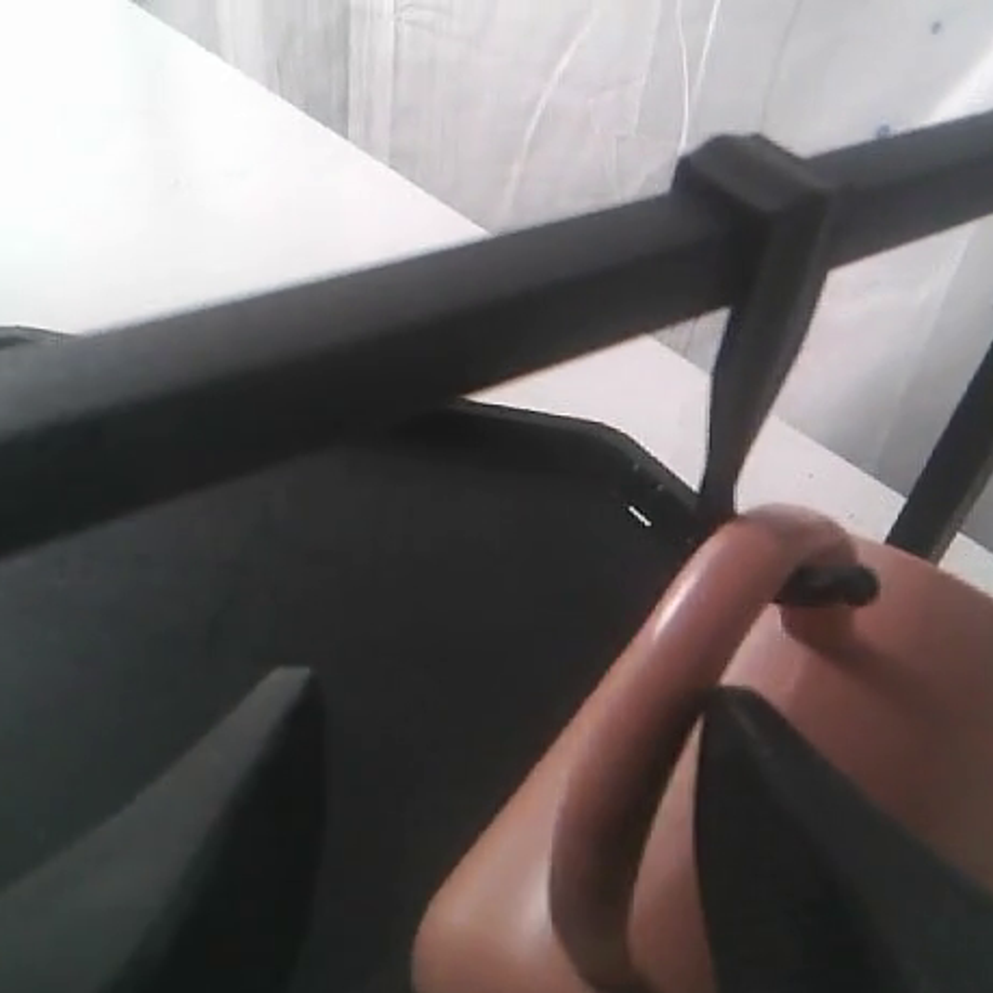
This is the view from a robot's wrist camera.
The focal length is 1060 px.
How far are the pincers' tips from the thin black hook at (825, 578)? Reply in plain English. The thin black hook at (825, 578) is located 42 millimeters from the end effector's fingertips.
